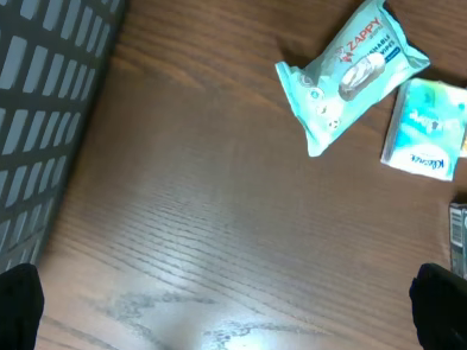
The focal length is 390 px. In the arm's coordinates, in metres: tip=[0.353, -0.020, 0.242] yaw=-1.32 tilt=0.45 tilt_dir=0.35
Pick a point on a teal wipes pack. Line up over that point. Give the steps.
Teal wipes pack: pixel (368, 61)
Where the gripper would land: (235, 185)
Gap right in the picture ≈ 0.102 m
Gap up in the picture ≈ 0.102 m
Picture right, in the arm's axes = (cos(yaw), sin(yaw)) = (cos(-1.32), sin(-1.32)) = (0.248, -0.969)
Picture up, in the arm's axes = (-sin(yaw), cos(yaw)) = (0.969, 0.248)
Move = gap right · picture right + gap up · picture up = 0.102 · (0.248, -0.969) + 0.102 · (0.969, 0.248) = (0.124, -0.074) m
New position = tip + move = (0.353, -0.020) + (0.124, -0.074) = (0.477, -0.094) m
Length of the move = √(0.124² + (-0.074)²) = 0.144 m
Already lined up (within 0.02 m)? 0.144 ≥ 0.02, so no
